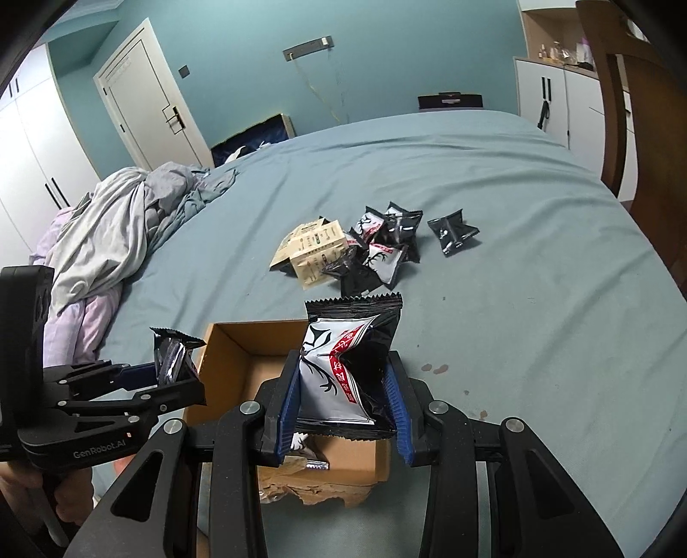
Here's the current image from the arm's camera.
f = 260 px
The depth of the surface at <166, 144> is 67.0 in.
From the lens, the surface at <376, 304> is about 4.6 in away.
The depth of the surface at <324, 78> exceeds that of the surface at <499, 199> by 37.5 in.
